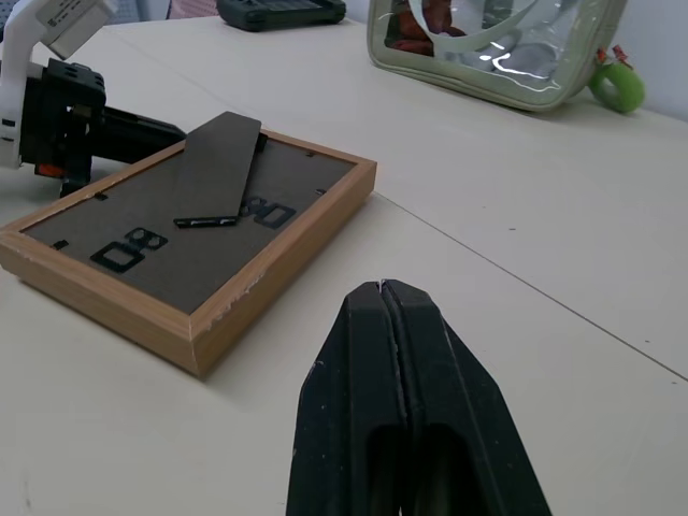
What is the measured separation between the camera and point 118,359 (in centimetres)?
17.9

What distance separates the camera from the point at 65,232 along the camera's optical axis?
0.20 m

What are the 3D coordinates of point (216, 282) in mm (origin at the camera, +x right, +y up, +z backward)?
(-53, -11, -184)

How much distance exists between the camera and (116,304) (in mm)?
172

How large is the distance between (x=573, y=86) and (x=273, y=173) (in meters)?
0.33

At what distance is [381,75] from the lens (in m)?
0.50

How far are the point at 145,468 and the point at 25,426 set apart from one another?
50 mm

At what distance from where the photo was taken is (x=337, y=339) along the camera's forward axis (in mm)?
75

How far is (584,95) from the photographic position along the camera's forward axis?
508 mm

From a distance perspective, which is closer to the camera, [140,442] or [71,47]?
[140,442]

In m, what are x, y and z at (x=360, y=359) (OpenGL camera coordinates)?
(0.003, -0.016, -0.067)

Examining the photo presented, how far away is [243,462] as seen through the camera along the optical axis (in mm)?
152

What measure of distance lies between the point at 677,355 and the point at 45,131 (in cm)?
35.6

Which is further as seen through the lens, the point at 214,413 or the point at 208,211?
the point at 208,211

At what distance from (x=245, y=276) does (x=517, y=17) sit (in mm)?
430

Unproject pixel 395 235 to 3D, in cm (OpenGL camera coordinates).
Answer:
(3.5, 1.4, -26.5)

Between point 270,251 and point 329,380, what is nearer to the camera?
point 329,380

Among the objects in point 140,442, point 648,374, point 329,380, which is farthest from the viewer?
point 648,374

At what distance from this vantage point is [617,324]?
22.2cm

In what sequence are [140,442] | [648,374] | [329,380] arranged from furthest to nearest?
[648,374] → [140,442] → [329,380]

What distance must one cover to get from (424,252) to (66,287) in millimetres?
186

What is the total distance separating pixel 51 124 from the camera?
234mm

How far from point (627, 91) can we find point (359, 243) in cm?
38.4
